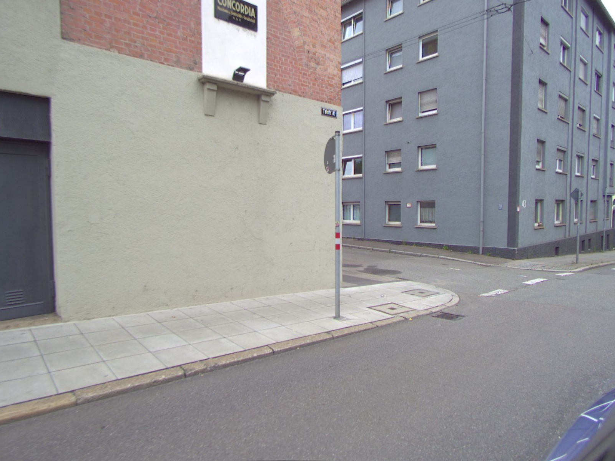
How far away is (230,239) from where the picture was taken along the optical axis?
6.82 m

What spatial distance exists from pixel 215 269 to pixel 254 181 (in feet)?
5.71

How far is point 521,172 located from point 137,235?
15.9m

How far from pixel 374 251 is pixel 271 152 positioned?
11.9 meters

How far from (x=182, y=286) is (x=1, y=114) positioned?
10.9 ft

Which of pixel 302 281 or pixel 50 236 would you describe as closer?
pixel 50 236

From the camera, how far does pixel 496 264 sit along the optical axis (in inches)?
598

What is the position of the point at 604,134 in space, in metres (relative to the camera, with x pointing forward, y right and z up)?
(25.80, 19.22, 6.00)

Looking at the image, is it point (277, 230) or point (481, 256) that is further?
point (481, 256)

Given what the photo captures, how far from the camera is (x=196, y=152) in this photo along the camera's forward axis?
20.7ft

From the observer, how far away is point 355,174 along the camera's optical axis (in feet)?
74.9

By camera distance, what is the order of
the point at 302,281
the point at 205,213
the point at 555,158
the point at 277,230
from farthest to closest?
1. the point at 555,158
2. the point at 302,281
3. the point at 277,230
4. the point at 205,213

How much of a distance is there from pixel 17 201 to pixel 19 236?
45 cm

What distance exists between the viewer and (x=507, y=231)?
16771 millimetres

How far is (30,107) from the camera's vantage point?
4.75 metres

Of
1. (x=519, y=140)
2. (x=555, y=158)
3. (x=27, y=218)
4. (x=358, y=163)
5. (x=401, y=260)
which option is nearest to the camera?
(x=27, y=218)

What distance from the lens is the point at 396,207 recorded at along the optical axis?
21.0 m

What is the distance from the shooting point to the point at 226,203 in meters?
6.75

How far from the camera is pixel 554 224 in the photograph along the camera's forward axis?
1965 centimetres

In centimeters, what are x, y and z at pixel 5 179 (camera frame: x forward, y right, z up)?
(474, -391, 63)

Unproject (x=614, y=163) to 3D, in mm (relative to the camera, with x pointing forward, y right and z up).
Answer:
(27450, 21090, 4461)

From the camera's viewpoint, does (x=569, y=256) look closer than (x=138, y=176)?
No

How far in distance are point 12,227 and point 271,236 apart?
4.12 m
